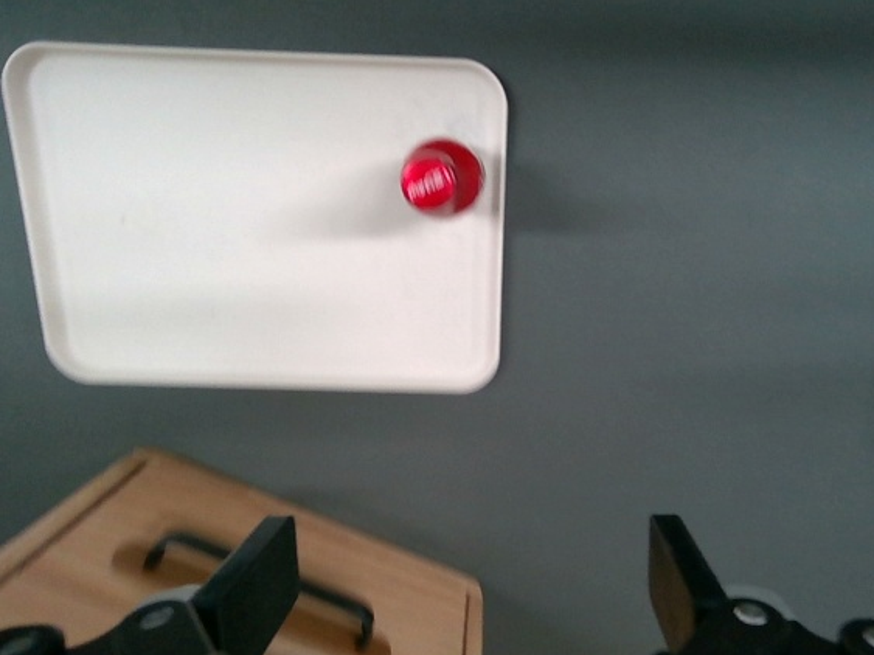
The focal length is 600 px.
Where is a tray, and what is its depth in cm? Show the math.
Location: (225, 236)
Edges: (24, 211), (502, 226)
Size in the image = sqrt((502 - 24)^2 + (226 - 211)^2) = 478 px
True size: about 38.4 cm
Distance = focal length * true size / size in the image = 600 * 38.4 / 478 = 48.2 cm
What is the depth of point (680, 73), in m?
0.466
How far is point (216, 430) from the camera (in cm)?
53.0
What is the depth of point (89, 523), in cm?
42.9
